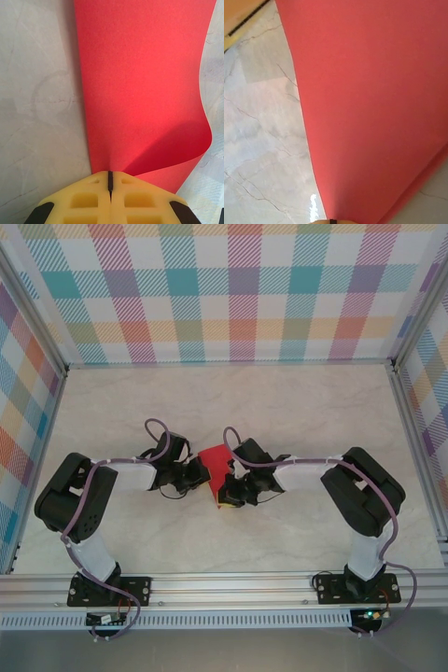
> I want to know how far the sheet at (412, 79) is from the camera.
The image puts the sheet at (412, 79) at a depth of 6.3 centimeters.
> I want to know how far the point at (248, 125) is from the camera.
The image puts the point at (248, 125) at a depth of 12.8 centimeters.
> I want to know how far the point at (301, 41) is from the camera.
The image puts the point at (301, 41) at a depth of 8.2 centimeters.
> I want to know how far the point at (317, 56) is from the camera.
The image puts the point at (317, 56) at a depth of 7.9 centimeters.
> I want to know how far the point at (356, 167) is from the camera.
The image puts the point at (356, 167) at a depth of 8.3 centimeters.
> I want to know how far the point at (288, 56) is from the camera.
The image puts the point at (288, 56) at a depth of 9.1 centimeters.
